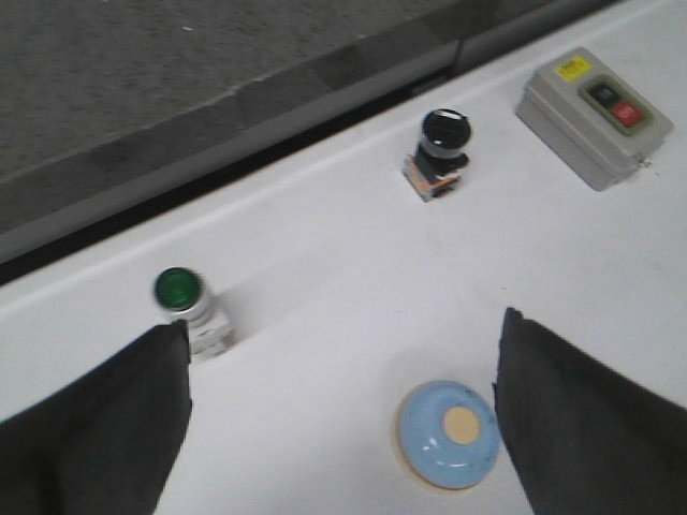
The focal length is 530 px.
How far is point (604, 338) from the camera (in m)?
0.358
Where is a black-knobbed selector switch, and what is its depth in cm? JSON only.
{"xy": [447, 131], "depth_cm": 35.1}
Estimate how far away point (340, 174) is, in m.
0.408
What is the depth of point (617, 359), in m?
0.352
